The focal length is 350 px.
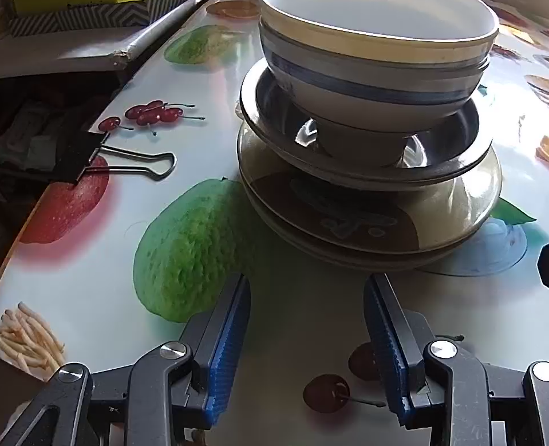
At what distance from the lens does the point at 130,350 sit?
14.7 cm

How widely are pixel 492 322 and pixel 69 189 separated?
0.264 meters

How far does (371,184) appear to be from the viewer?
13.1cm

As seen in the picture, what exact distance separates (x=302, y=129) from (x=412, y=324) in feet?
0.455

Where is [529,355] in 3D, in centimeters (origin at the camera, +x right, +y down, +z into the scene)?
(12.6, 7.1, 13.4)

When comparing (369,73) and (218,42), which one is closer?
(369,73)

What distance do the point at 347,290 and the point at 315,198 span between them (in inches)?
1.86

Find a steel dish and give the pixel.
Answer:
(454, 147)

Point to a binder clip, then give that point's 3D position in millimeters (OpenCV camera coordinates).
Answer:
(117,158), at (-110, -42, 223)

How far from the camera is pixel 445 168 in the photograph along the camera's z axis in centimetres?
13.1

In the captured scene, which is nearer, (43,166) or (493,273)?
(493,273)

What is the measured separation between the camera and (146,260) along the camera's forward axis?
0.578 ft

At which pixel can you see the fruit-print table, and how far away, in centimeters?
(295, 324), 15.5 centimeters

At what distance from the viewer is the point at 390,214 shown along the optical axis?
153 mm

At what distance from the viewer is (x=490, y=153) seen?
17.5cm

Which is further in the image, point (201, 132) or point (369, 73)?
point (201, 132)

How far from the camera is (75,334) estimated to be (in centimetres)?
15.0

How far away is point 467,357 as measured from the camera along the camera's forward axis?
7.0cm

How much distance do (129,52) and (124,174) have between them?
8.30 inches

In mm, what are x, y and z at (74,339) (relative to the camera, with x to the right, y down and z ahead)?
(-100, 59, 148)
